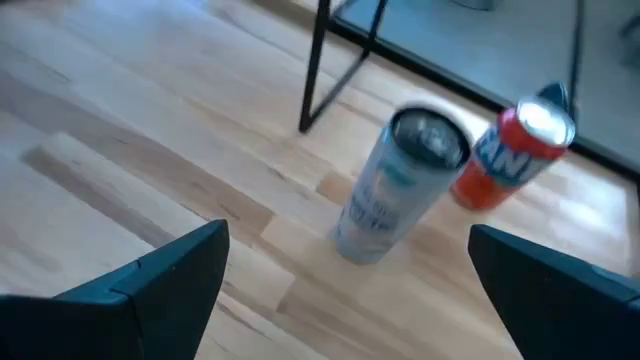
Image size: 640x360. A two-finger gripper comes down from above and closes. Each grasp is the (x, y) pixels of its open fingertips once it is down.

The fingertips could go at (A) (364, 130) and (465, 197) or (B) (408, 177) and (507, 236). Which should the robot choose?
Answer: A

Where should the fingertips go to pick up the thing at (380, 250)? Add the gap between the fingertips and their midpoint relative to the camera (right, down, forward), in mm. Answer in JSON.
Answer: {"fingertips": [[365, 135], [459, 197]], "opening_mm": 77, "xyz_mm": [60, -10, 225]}

